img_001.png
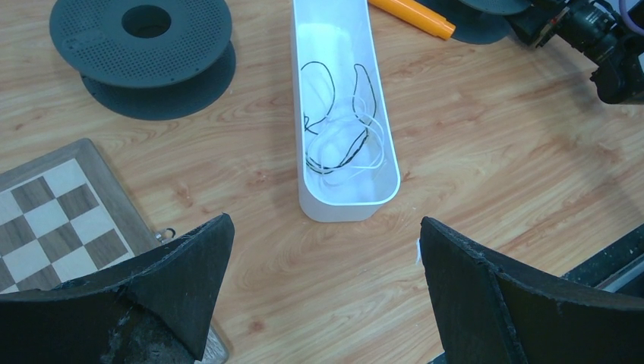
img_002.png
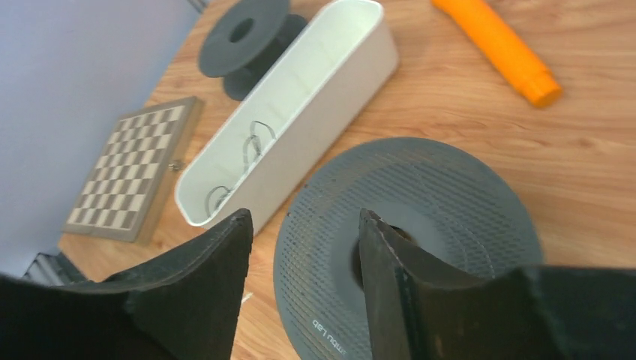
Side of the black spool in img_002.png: right.
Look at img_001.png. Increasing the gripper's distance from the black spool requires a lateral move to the right.
